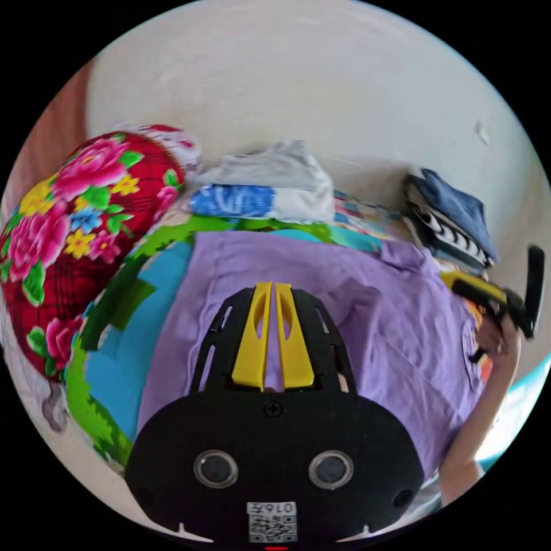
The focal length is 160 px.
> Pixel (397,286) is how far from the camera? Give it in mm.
Roughly 369 mm.
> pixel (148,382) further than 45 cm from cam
no
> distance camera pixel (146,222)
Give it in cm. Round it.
The depth is 39 cm.
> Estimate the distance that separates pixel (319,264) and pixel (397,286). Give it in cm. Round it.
About 23 cm, straight-line.
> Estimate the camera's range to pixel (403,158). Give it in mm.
Pixel (403,158) sits about 520 mm away.
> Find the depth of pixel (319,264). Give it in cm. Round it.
Around 39 cm.
